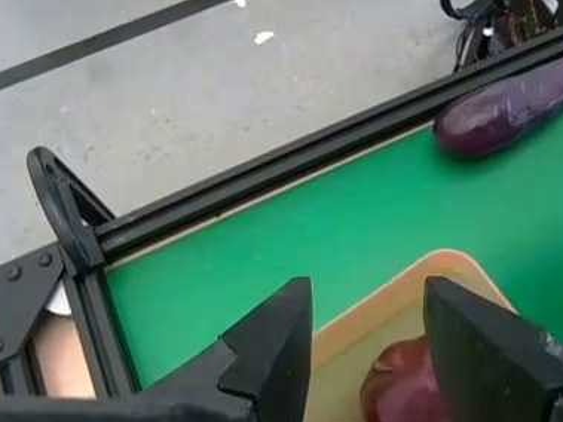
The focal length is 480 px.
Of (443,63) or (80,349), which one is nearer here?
(80,349)

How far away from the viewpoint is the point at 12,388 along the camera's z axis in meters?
0.297

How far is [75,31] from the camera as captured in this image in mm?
1640

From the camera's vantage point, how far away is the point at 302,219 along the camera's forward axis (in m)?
0.337

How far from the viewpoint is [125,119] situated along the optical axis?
146.1 centimetres

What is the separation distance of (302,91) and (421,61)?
1.207 feet

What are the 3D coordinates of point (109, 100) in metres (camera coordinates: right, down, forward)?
(-0.512, -0.331, 1.500)

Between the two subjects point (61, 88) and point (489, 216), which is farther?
point (61, 88)

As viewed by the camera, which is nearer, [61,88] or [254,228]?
[254,228]

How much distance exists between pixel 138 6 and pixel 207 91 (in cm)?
44.7

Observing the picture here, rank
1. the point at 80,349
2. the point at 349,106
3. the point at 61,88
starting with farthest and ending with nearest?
1. the point at 61,88
2. the point at 349,106
3. the point at 80,349

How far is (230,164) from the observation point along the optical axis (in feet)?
4.418

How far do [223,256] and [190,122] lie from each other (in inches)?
45.30

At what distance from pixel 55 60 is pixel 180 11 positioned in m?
0.423

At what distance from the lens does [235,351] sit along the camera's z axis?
71 mm

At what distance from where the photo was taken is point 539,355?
6.5cm

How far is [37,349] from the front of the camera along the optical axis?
32.2cm

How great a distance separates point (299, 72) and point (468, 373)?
144.7 centimetres

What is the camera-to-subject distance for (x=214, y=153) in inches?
53.86

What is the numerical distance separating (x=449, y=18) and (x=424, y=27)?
0.088 m

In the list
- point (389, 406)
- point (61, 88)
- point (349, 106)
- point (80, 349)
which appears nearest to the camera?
point (389, 406)

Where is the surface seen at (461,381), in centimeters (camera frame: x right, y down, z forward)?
(3.2, 3.0, 8.2)

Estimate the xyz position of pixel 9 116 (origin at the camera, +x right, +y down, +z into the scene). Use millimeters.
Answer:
(-809, -282, 1518)
